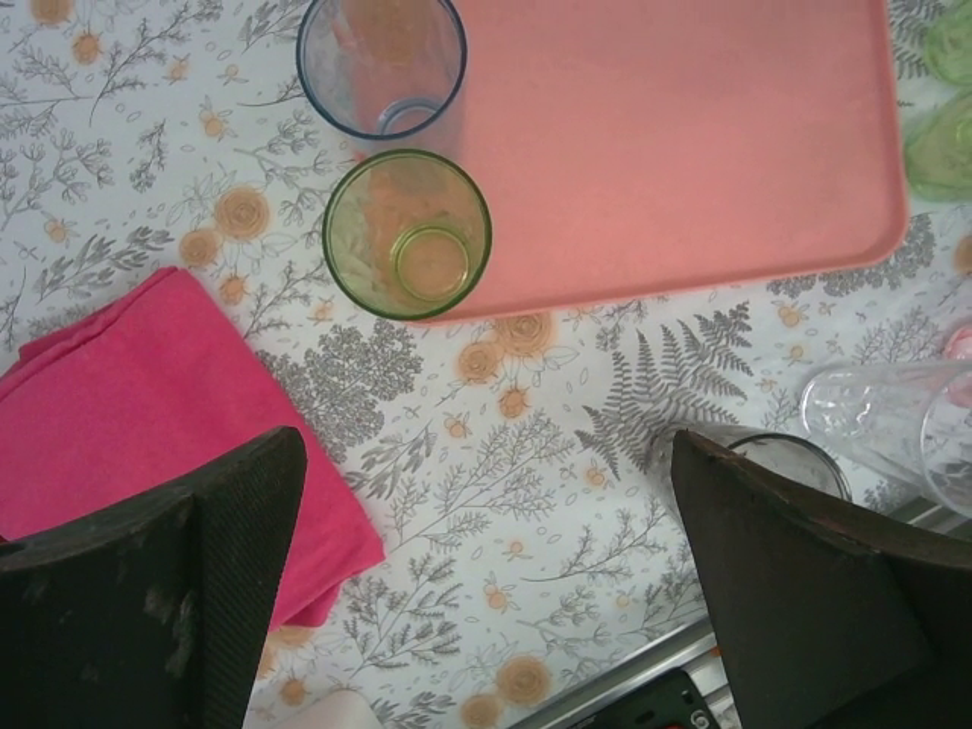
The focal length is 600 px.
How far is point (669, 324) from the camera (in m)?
0.433
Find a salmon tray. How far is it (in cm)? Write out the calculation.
Position in the image: (684, 137)
Edges: (460, 160), (901, 160)
Size in pixels = 901 - 460 = 441 px
True size: about 31.1 cm
Distance = focal length * true size / size in pixels = 600 * 31.1 / 441 = 42.3 cm
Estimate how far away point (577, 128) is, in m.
0.424
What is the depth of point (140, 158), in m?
0.430
